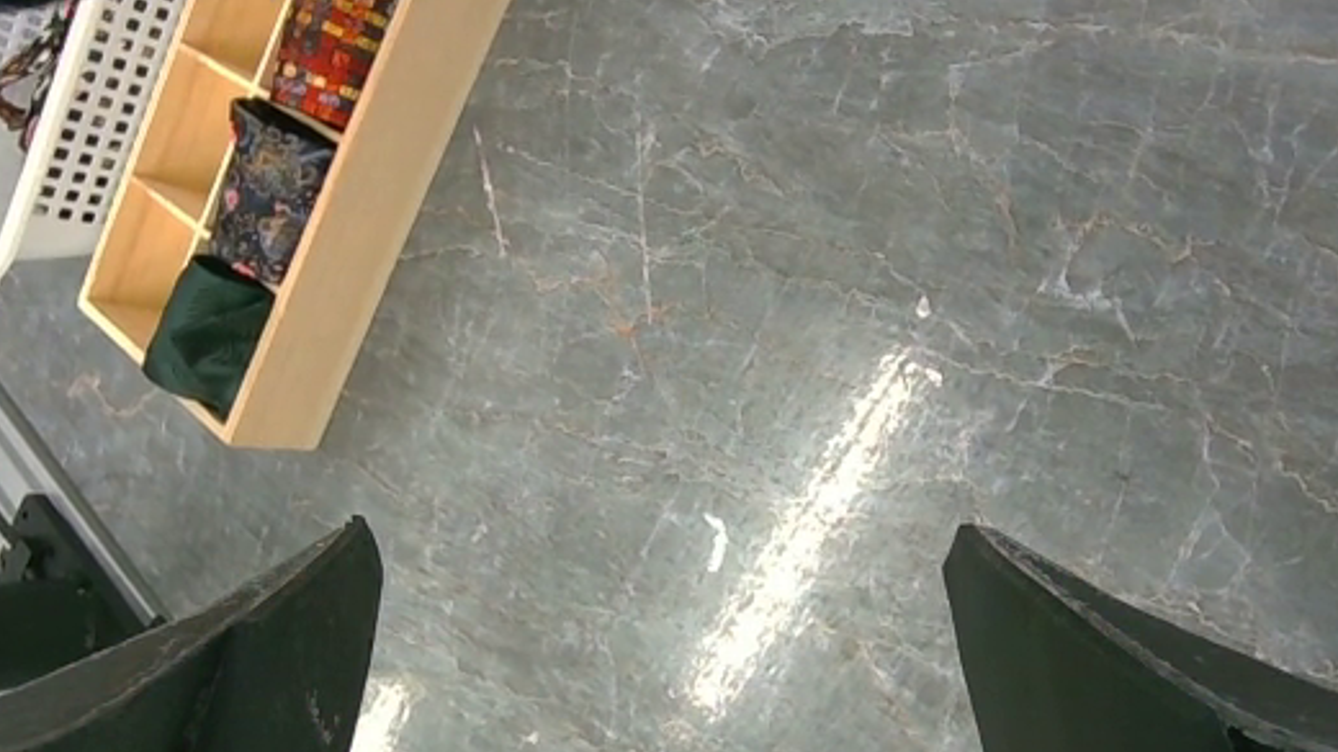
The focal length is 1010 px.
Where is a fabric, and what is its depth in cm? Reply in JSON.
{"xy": [335, 24], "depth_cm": 43.9}
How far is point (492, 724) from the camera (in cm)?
45.6
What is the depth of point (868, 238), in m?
0.380
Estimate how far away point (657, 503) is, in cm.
42.0
